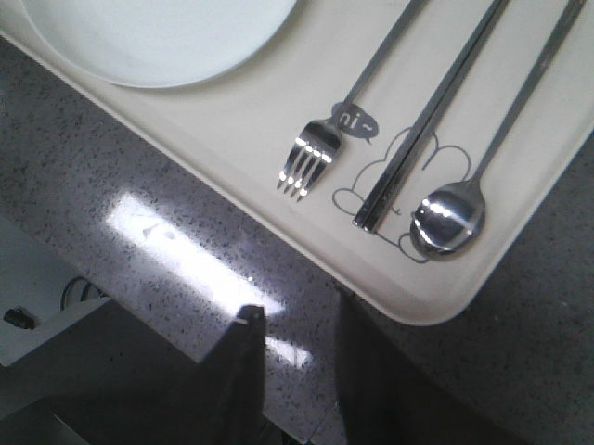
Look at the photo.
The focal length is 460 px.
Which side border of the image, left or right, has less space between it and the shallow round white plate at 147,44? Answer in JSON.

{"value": "left"}

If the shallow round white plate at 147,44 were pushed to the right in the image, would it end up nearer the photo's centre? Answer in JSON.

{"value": "yes"}

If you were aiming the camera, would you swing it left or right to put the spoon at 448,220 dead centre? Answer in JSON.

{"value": "right"}

